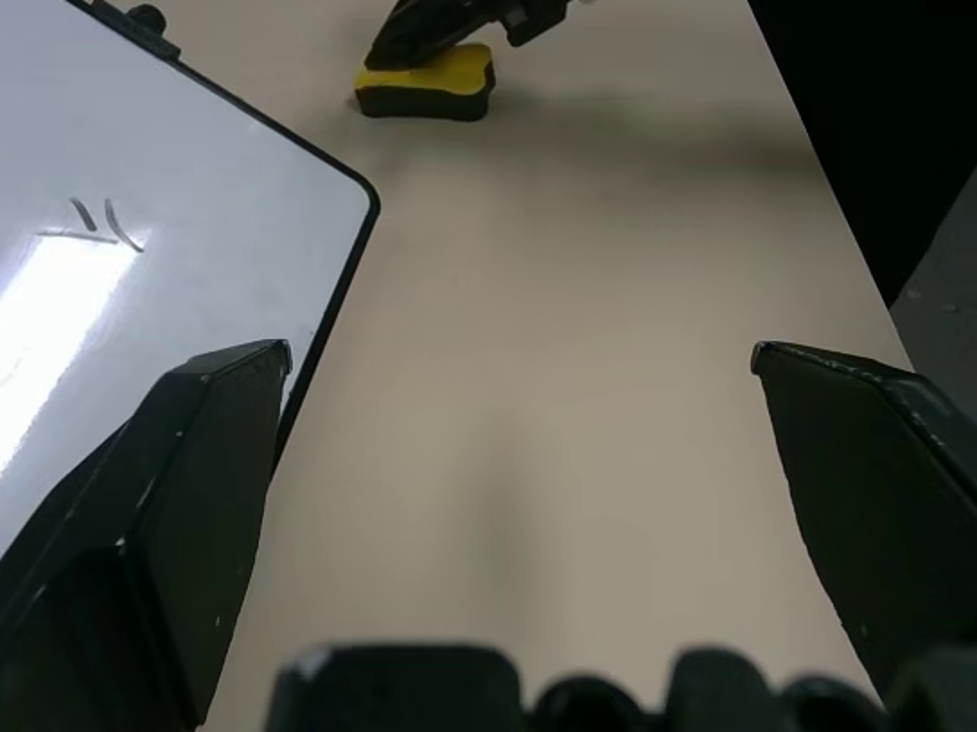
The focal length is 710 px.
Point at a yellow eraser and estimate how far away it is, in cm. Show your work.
Pixel: (424, 79)
Endpoints: (354, 82), (492, 82)
Apparent size = 492 - 354 = 138 px
Actual size ≈ 7.0 cm
Depth = focal length · actual size / apparent size = 710 · 7.0 / 138 = 36.0 cm
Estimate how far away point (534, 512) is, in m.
0.21
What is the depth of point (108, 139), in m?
0.22
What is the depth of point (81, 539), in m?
0.06
